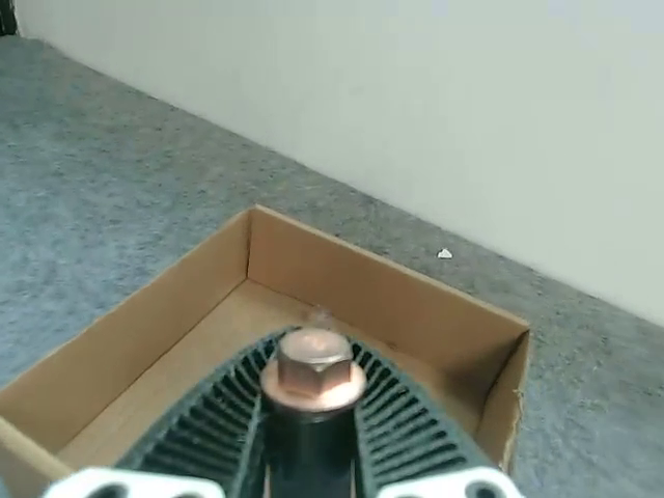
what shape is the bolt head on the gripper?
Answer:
hexagonal
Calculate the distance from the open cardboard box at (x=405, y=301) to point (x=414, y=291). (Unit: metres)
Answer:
0.008 metres
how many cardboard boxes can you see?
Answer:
There is one cardboard box.
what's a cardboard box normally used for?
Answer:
storing or carrying things
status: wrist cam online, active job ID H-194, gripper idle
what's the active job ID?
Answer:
H-194
